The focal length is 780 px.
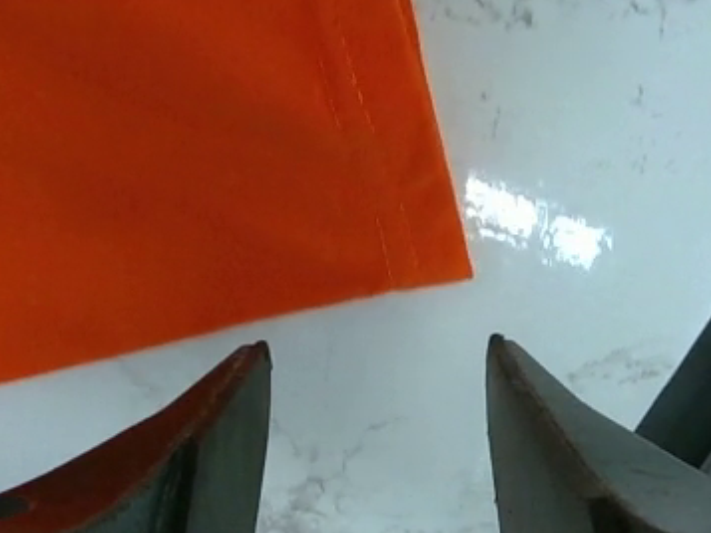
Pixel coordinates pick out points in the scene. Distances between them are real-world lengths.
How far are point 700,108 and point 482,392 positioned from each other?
0.086 m

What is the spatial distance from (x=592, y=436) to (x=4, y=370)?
148 mm

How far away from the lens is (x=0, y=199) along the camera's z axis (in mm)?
173

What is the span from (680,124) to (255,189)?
9.6 centimetres

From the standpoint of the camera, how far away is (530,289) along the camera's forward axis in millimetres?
188

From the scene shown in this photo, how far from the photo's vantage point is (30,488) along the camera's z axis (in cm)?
8.4

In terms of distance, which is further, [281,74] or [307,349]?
[307,349]

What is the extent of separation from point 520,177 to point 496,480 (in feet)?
0.236

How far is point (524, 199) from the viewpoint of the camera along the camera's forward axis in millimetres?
179

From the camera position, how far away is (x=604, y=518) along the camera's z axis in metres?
0.072

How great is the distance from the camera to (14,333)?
0.611 ft

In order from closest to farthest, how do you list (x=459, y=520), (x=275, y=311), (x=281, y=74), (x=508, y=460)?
(x=508, y=460) → (x=281, y=74) → (x=275, y=311) → (x=459, y=520)

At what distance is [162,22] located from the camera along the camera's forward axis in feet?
0.514

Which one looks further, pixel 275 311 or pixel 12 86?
pixel 275 311

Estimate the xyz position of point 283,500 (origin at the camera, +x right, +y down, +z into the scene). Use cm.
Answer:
(-1.9, 6.3, 21.1)

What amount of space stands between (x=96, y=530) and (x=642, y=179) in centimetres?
14.9

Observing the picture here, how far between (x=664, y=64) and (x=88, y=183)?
12.8 centimetres

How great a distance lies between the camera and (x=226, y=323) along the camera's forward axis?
187 mm

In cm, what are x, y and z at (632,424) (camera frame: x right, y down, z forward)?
(7.3, 4.2, 20.4)

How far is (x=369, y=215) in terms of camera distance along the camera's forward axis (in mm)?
172

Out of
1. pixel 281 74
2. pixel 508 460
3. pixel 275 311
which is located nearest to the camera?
pixel 508 460

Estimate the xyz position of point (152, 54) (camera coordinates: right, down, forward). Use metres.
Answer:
(-0.041, -0.043, 0.159)

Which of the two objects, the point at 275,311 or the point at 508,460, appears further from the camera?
the point at 275,311
